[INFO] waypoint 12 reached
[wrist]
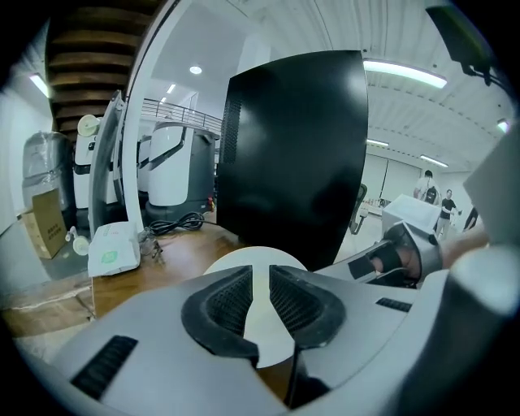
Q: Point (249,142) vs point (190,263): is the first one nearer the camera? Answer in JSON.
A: {"value": false}
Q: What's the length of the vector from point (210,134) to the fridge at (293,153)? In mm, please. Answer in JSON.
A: {"value_mm": 1382}
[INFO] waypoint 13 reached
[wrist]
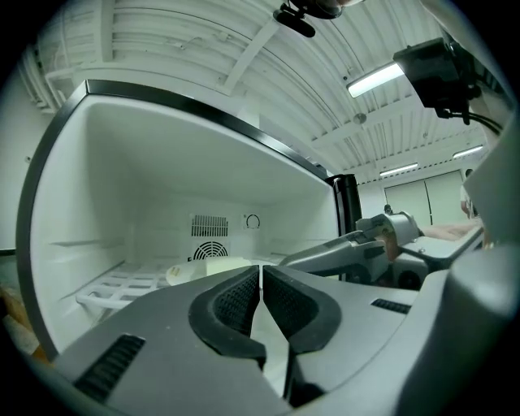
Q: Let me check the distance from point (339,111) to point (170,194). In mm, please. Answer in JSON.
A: {"value_mm": 3157}
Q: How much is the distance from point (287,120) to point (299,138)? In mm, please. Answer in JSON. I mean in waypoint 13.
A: {"value_mm": 495}
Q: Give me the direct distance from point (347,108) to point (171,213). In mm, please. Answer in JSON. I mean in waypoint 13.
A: {"value_mm": 3216}
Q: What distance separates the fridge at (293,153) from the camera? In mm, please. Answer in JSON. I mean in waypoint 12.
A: {"value_mm": 238}
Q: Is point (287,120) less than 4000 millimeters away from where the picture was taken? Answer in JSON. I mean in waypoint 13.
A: {"value": true}
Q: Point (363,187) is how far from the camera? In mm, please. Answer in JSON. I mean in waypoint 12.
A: {"value_mm": 1360}
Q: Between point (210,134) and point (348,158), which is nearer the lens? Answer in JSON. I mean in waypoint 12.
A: {"value": "point (348,158)"}
